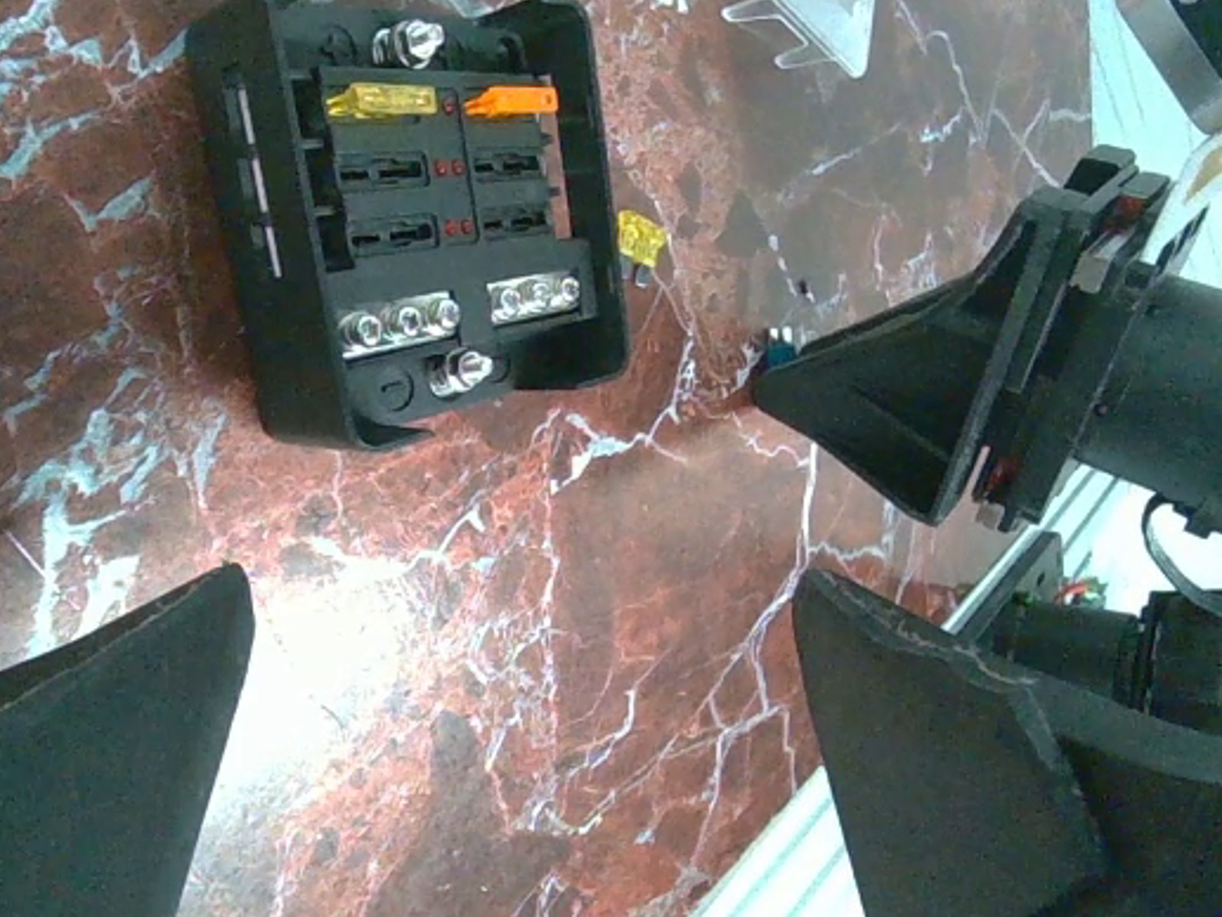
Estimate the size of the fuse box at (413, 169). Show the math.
Real size ≈ 8.7 cm
Edge pixels: (381, 7), (461, 406)
Apparent size = √((461 - 381)² + (406 - 7)²) = 407 px
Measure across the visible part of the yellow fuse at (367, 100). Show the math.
Real size ≈ 2.1 cm
Edge pixels: (327, 100), (436, 100)
Apparent size = 436 - 327 = 109 px
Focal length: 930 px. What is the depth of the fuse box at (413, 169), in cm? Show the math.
Depth = focal length · real size / apparent size = 930 · 8.7 / 407 = 19.9 cm
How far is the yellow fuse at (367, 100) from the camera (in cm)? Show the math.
Depth = focal length · real size / apparent size = 930 · 2.1 / 109 = 17.9 cm
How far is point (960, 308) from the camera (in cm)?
25.4
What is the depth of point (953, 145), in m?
0.44
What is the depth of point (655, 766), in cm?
30.2
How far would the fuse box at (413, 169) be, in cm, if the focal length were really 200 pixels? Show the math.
Depth = focal length · real size / apparent size = 200 · 8.7 / 407 = 4.3 cm
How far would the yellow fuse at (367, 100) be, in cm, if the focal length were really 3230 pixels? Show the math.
Depth = focal length · real size / apparent size = 3230 · 2.1 / 109 = 62.2 cm
